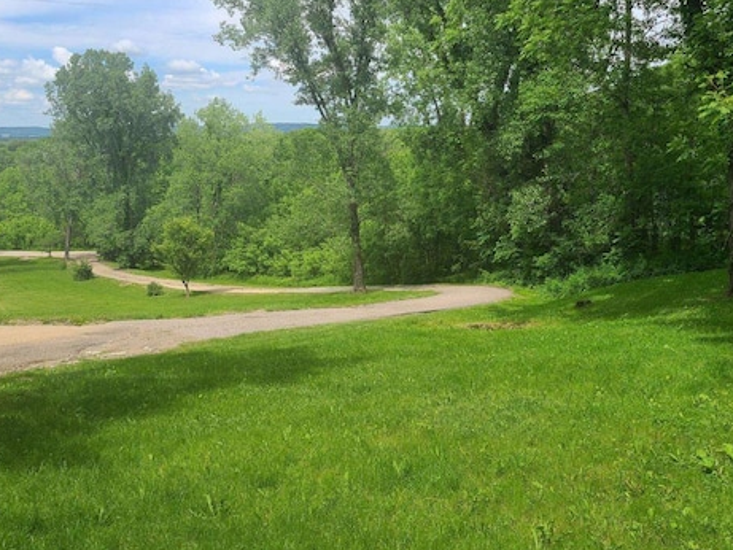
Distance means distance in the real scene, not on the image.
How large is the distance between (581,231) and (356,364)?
20.5 metres

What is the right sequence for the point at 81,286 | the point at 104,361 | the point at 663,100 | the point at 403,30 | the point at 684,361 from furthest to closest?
the point at 81,286 > the point at 403,30 > the point at 663,100 > the point at 104,361 > the point at 684,361

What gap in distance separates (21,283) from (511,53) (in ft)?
174

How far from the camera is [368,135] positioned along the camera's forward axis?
32740 millimetres

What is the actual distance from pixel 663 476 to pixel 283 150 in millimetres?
73797

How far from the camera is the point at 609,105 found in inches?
1036

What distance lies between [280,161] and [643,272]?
53392 mm

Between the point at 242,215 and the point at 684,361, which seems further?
the point at 242,215

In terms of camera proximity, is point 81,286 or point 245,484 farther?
point 81,286

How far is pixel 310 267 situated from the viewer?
179 ft

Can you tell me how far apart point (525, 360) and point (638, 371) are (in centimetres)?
208

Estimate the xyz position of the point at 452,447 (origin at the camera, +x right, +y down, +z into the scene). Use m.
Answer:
(0.97, 1.93, 6.74)

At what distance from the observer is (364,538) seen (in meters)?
4.93

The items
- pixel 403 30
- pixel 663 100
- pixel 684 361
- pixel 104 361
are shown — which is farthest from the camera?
pixel 403 30

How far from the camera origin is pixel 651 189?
26401 mm

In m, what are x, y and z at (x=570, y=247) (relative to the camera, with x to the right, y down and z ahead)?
(10.27, -1.42, 29.56)

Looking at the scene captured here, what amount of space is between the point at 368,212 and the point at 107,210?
165 feet

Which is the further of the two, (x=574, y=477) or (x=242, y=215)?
(x=242, y=215)

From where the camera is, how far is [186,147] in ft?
215

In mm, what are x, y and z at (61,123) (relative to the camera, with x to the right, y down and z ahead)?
(-40855, -20416, 80119)

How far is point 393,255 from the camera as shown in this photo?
4474cm

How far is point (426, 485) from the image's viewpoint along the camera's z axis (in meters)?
5.80

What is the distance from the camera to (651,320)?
14133mm
